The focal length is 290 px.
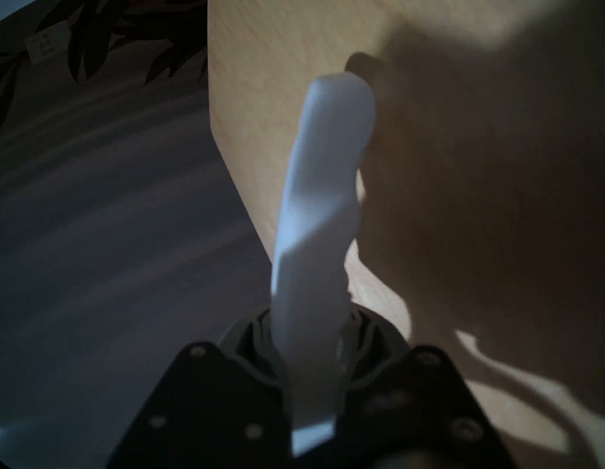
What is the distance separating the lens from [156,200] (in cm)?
86.9

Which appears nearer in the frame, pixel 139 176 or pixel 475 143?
pixel 475 143

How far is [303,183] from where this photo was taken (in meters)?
0.066

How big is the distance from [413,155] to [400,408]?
0.201 ft

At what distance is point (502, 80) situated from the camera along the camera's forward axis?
4.3cm

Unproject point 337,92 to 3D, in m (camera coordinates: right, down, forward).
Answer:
(0.008, -0.032, 0.061)

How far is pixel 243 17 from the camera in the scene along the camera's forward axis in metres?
0.122

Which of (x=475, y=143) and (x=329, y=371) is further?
(x=329, y=371)

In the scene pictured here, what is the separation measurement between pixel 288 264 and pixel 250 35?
0.389 ft

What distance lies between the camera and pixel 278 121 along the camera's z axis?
0.142m

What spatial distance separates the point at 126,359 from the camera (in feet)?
2.791

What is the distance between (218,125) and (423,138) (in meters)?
0.271

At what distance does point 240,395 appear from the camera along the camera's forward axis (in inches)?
2.59

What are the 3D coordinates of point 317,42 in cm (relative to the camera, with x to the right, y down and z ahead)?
(0.4, -6.2, 8.4)

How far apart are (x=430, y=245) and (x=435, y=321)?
33 mm

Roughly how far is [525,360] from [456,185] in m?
0.051

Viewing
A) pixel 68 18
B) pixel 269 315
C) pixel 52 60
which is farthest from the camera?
pixel 52 60

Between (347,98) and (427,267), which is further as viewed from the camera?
(427,267)

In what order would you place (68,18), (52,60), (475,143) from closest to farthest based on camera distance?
(475,143) → (68,18) → (52,60)

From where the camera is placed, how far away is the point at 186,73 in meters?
0.884

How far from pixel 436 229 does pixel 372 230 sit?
0.113 ft

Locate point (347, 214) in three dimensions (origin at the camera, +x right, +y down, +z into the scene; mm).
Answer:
(11, -5, 68)

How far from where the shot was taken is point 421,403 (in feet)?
0.198
